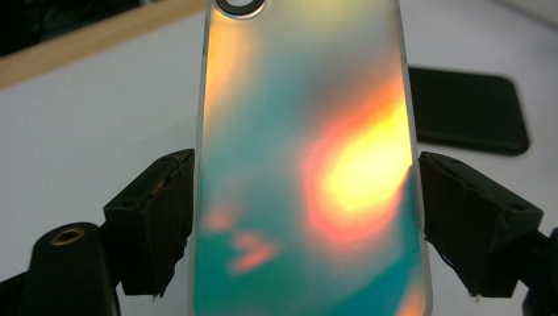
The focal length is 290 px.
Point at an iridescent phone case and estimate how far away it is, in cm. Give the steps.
Location: (308, 246)
Edges: (200, 158), (413, 158)
Apparent size = 413 − 200 = 213 px
True size ≈ 6.3 cm
Distance = focal length × true size ÷ apparent size = 290 × 6.3 ÷ 213 = 8.6 cm
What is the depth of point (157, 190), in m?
0.071
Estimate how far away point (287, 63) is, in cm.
8.9
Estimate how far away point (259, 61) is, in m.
0.090
